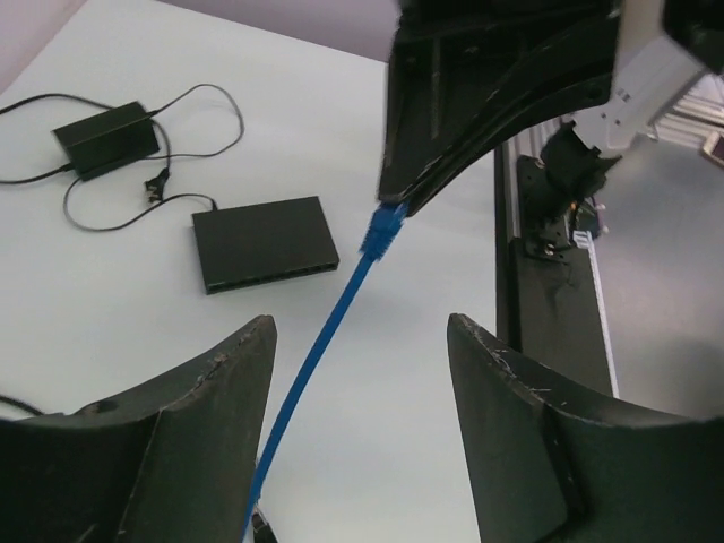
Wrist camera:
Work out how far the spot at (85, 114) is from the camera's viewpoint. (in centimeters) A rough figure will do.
60
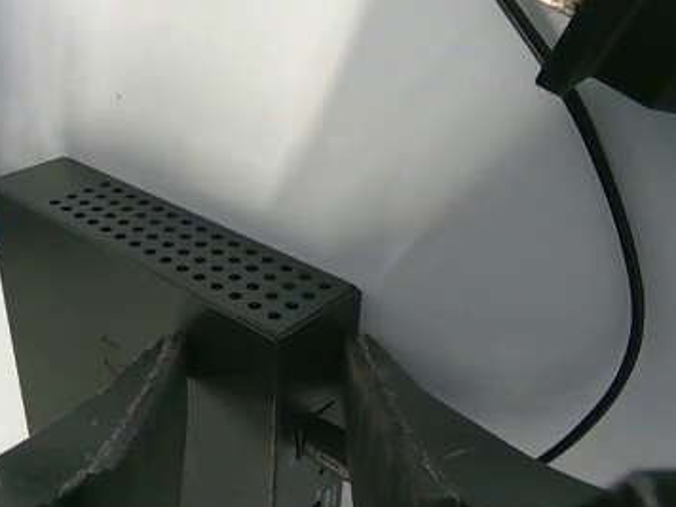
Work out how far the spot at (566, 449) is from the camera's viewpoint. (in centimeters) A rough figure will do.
13
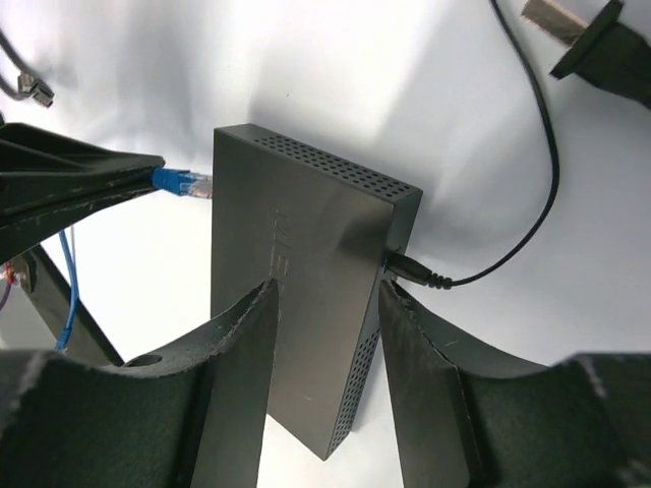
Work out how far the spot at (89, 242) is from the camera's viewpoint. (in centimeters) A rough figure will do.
38
